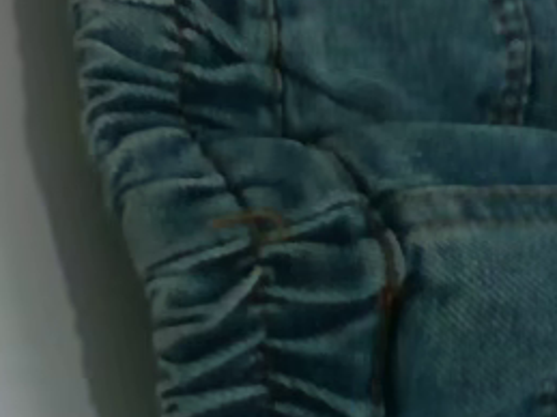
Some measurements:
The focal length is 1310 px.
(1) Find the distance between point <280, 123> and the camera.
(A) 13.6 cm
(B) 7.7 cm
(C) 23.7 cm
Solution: C
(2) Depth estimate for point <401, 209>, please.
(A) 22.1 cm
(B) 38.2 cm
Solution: A
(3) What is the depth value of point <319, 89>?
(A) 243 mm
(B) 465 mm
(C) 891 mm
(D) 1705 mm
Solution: A
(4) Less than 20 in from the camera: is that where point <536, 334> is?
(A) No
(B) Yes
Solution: B
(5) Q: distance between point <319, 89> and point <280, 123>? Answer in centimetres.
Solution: 1.1 cm.
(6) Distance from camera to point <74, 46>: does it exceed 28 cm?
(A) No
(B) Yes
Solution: A
